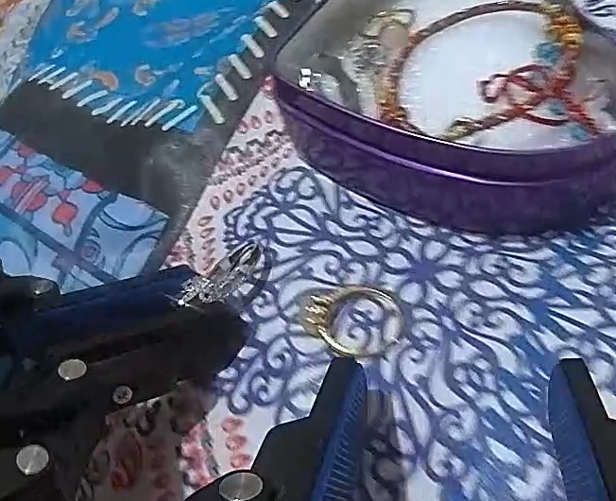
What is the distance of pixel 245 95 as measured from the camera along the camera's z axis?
20.8 cm

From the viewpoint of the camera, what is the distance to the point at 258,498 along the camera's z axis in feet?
0.256

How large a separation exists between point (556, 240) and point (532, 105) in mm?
36

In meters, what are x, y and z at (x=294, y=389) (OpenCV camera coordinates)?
(-0.004, 0.034, 0.141)

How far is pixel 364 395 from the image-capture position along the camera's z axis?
0.389ft

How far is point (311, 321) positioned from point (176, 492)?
5.7 cm

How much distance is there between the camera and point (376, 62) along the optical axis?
0.160 meters

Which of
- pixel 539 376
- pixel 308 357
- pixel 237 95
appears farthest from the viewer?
pixel 237 95

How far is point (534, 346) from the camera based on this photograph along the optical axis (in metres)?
0.127

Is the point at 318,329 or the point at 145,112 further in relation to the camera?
the point at 145,112

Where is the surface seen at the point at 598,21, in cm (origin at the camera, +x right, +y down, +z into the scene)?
(9.9, -8.2, 17.6)

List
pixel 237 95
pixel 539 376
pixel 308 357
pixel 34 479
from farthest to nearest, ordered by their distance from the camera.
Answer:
1. pixel 237 95
2. pixel 308 357
3. pixel 539 376
4. pixel 34 479

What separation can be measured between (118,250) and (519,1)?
155mm

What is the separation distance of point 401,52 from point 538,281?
7.6 centimetres

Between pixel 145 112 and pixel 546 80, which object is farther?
pixel 145 112

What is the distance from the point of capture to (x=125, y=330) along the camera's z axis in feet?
0.449

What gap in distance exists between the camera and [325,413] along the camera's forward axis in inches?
3.93

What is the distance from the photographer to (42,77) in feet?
0.813

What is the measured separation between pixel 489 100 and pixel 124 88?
161mm

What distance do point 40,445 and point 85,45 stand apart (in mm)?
211

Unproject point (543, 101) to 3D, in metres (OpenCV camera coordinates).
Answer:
(0.058, -0.038, 0.135)

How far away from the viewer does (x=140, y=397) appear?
131 mm

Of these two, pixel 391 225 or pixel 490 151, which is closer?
pixel 490 151
